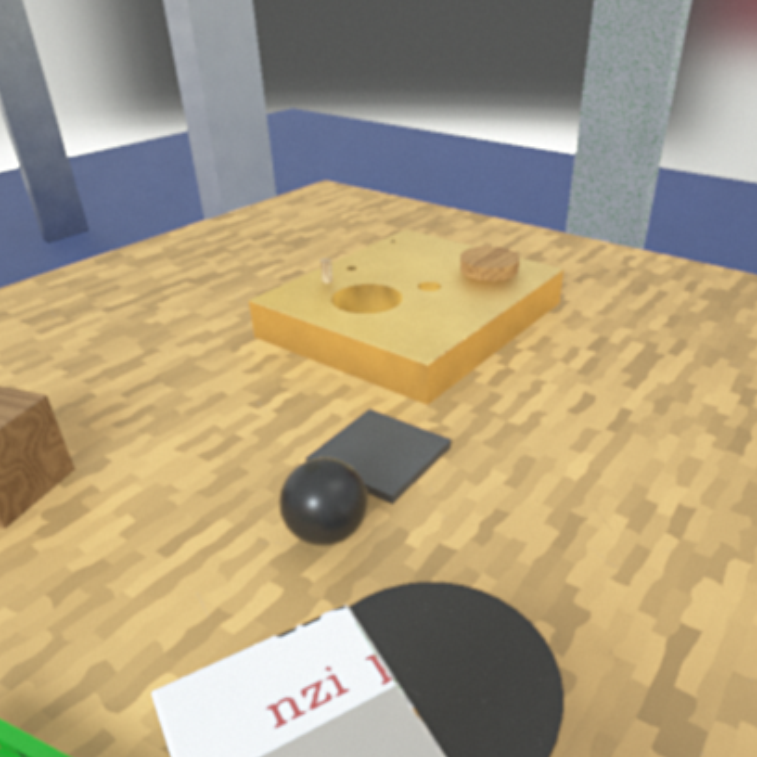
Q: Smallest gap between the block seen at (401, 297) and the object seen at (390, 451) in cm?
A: 2.9
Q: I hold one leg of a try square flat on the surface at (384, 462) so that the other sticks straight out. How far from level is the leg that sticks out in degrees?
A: 90
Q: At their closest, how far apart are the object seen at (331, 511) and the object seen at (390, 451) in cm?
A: 1.6
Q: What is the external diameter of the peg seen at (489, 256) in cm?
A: 4.4
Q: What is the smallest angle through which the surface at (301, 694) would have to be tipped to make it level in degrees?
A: 0
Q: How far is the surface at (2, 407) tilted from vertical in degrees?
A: 90
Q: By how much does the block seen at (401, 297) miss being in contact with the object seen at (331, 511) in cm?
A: 9.9
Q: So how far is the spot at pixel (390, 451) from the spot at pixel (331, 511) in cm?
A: 7.9
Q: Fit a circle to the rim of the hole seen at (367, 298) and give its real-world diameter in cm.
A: 4.9
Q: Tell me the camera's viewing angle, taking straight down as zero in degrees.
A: 59
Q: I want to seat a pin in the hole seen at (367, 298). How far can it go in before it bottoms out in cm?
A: 2.0
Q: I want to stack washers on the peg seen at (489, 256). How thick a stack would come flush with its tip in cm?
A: 1.0
